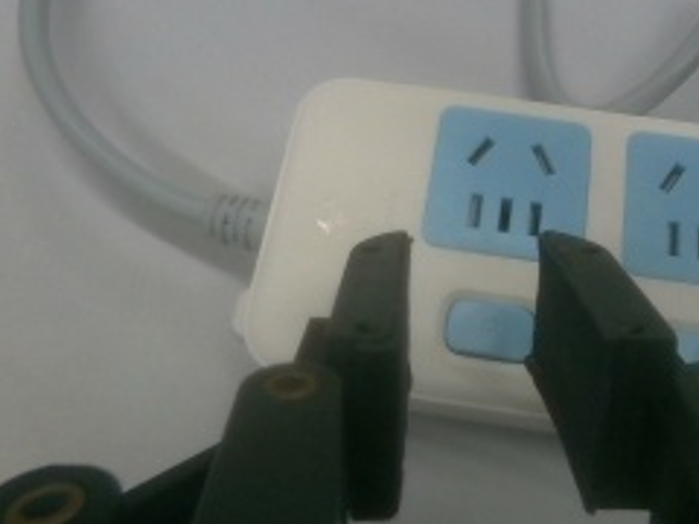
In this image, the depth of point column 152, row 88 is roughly 0.18 meters.
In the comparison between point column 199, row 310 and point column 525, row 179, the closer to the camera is point column 525, row 179.
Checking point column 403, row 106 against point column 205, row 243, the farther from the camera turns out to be point column 205, row 243.
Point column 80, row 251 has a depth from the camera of 0.17 meters.
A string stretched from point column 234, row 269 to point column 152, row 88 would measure 0.06 meters.
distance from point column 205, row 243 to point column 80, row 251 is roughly 0.03 meters
